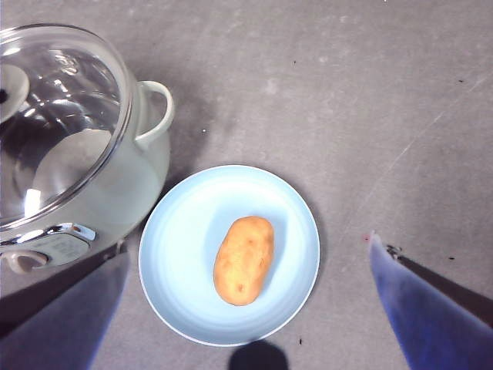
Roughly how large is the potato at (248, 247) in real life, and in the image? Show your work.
Real span ≈ 9.2 cm
Edges: (228, 302), (259, 217)
Span in pixels = √((259 - 228)² + (302 - 217)²) = 90 px
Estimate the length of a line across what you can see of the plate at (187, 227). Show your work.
Real span ≈ 19.9 cm
Edges: (229, 166), (229, 345)
Span in pixels = 345 - 166 = 179 px
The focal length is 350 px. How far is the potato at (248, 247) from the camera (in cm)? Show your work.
Distance from the camera = focal length · real span / span in pixels = 350 · 9.2 / 90 = 35.8 cm
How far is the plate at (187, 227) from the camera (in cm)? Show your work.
Distance from the camera = focal length · real span / span in pixels = 350 · 19.9 / 179 = 38.9 cm
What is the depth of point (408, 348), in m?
0.097
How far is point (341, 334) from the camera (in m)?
0.362
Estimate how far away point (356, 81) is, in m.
0.484
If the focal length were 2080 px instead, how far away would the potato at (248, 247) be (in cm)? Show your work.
Distance from the camera = focal length · real span / span in pixels = 2080 · 9.2 / 90 = 212.6 cm
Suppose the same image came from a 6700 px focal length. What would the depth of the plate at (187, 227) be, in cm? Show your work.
Distance from the camera = focal length · real span / span in pixels = 6700 · 19.9 / 179 = 744.9 cm
